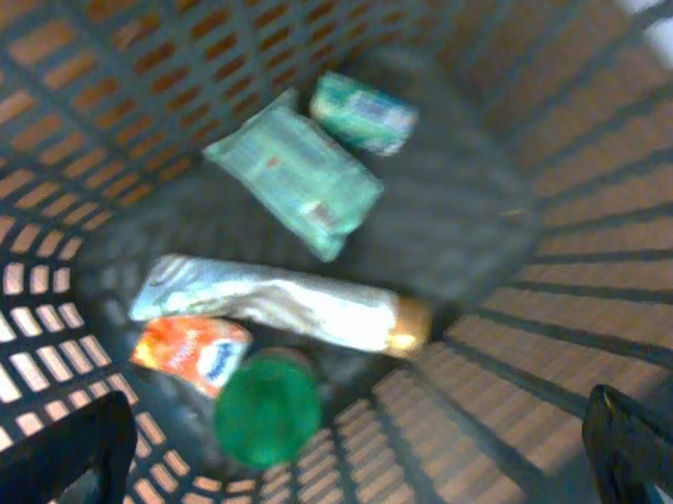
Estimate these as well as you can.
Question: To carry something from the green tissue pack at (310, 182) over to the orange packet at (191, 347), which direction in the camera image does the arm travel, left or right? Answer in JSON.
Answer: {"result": "left"}

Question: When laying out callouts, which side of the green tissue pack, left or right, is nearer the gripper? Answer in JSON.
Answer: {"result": "right"}

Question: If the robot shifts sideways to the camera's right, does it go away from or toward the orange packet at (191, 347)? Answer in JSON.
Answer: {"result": "away from"}

